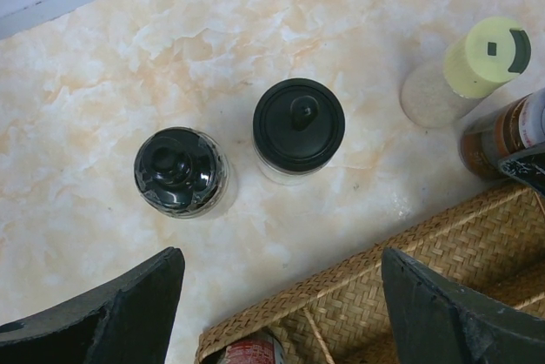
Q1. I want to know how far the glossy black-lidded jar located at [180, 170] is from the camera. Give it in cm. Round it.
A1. 22

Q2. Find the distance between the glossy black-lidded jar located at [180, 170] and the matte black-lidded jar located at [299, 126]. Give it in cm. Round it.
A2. 8

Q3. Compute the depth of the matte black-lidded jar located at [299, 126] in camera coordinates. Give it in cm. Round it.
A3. 23

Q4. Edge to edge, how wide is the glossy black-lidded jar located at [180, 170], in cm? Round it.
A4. 6

